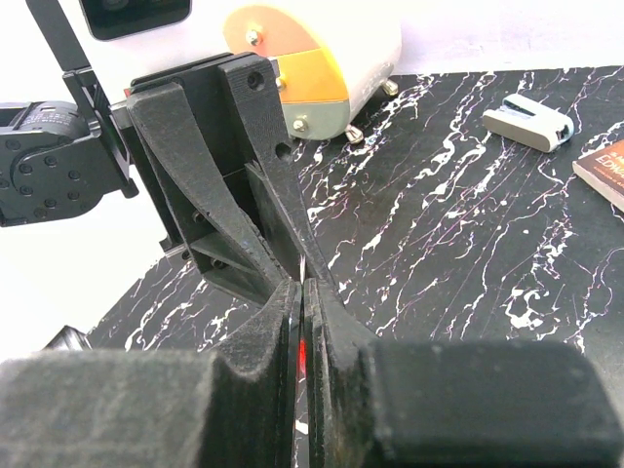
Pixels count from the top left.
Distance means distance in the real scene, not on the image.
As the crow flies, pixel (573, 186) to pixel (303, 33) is 0.37 meters.
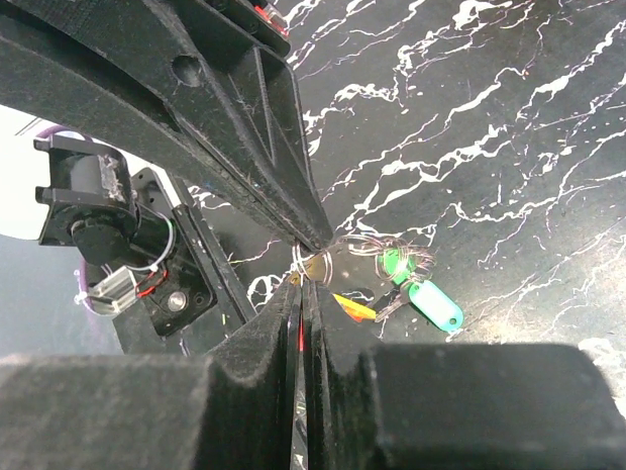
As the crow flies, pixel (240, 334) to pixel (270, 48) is 0.12 meters.
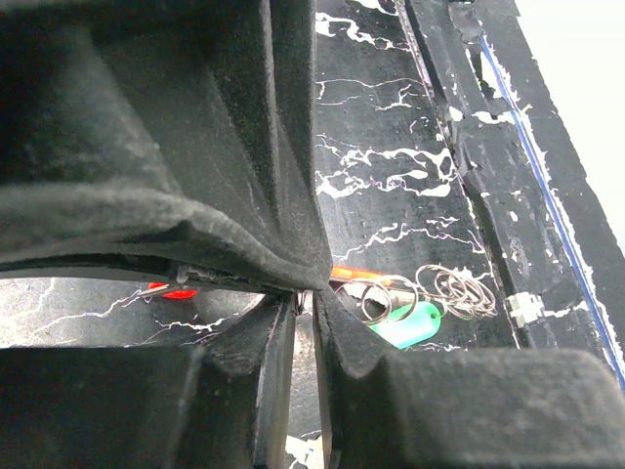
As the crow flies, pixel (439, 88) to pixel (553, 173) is 0.12 meters.
